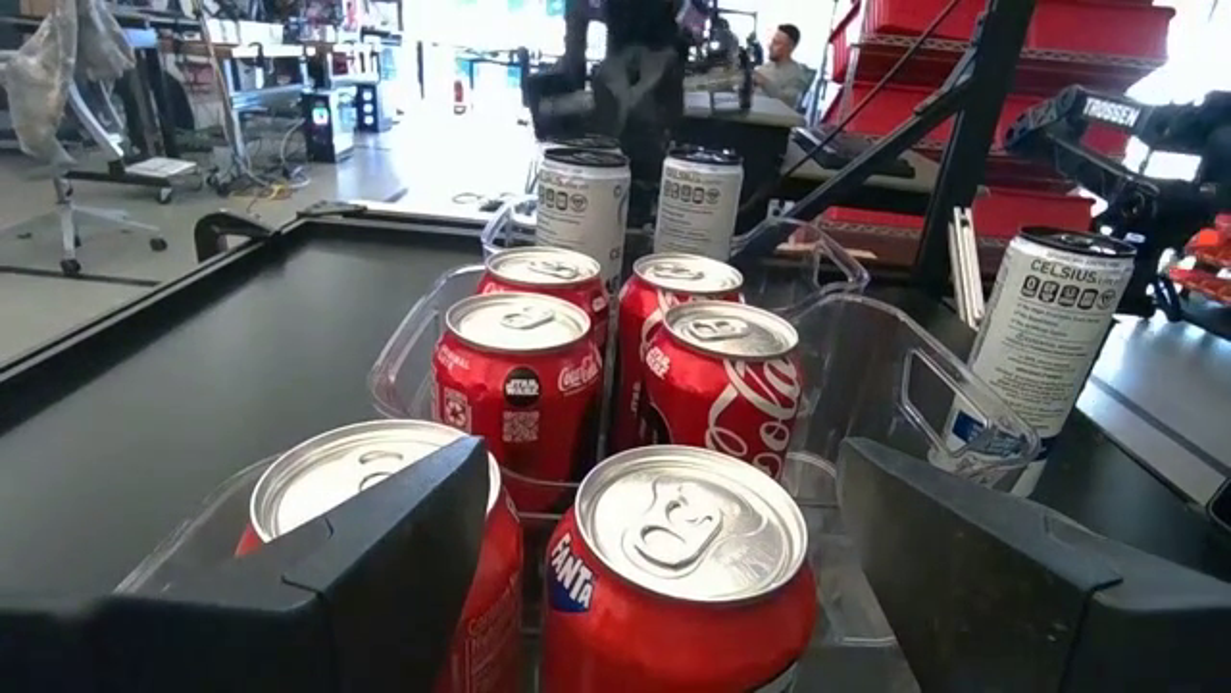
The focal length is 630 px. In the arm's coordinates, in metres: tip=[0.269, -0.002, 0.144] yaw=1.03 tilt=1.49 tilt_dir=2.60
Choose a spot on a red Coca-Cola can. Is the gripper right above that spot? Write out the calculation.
Red Coca-Cola can: at (681, 590)
Spot straight below the gripper: (658, 601)
Error right in the image ~ 0.004 m
Error up in the image ~ 0.003 m
Image right, in the arm's axes = (cos(yaw), sin(yaw)) = (cos(1.03), sin(1.03)) = (0.515, 0.857)
Image up, in the arm's axes = (-sin(yaw), cos(yaw)) = (-0.857, 0.515)
Move = error right * image right + error up * image up = 0.004 * (0.515, 0.857) + 0.003 * (-0.857, 0.515) = (-0.001, 0.005) m
Target = tip + move = (0.269, -0.002) + (-0.001, 0.005) = (0.268, 0.003) m
Distance to move = sqrt((-0.001)**2 + 0.005**2) = 0.005 m
Lined up (within 0.02 m)? 0.005 < 0.02, so yes
